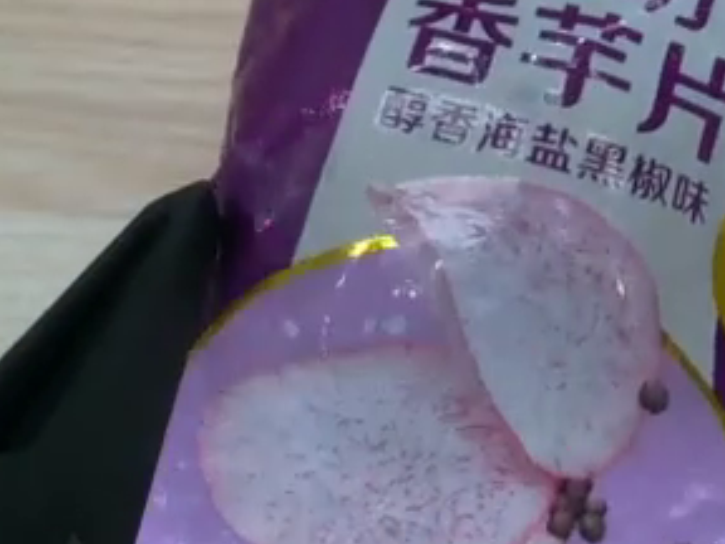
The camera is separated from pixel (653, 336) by 115 mm.
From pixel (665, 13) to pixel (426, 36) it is 38 mm.
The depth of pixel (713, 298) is 116 mm.
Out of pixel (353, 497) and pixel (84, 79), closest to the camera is pixel (353, 497).
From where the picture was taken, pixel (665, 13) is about 123 mm away.
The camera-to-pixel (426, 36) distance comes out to 129 mm.
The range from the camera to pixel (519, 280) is 117 mm.
